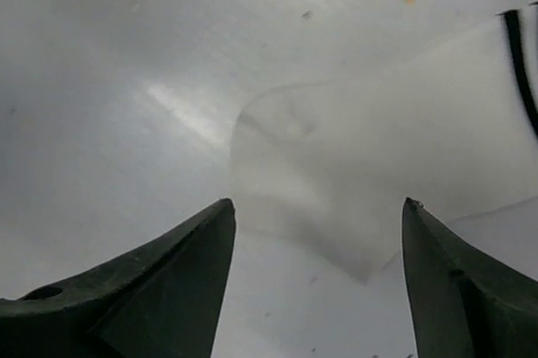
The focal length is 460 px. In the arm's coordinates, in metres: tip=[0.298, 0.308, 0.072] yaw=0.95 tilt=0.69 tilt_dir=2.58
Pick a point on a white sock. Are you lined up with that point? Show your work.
White sock: pixel (524, 106)
Going straight down, the gripper lands at: (329, 172)
Gap right in the image ≈ 0.085 m
Gap up in the image ≈ 0.030 m
Image right, in the arm's axes = (cos(yaw), sin(yaw)) = (cos(0.95), sin(0.95)) = (0.582, 0.813)
Image up, in the arm's axes = (-sin(yaw), cos(yaw)) = (-0.813, 0.582)
Move = gap right · image right + gap up · image up = 0.085 · (0.582, 0.813) + 0.030 · (-0.813, 0.582) = (0.025, 0.087) m
Goal = tip + move = (0.298, 0.308) + (0.025, 0.087) = (0.323, 0.395) m
Distance to move = √(0.025² + 0.087²) = 0.091 m
Lined up (within 0.02 m)? 0.091 ≥ 0.02, so no
